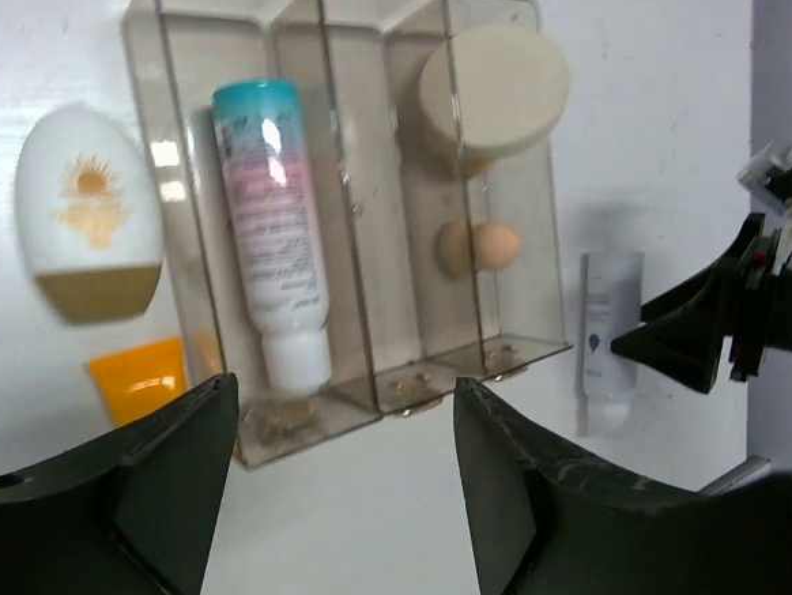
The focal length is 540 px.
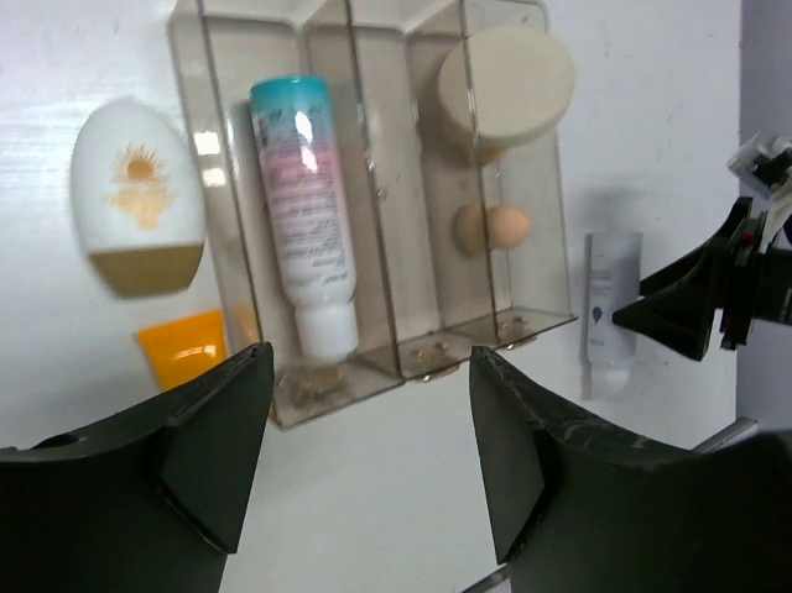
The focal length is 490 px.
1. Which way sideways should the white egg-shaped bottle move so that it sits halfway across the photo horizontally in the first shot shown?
Right
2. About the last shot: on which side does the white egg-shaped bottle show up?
Left
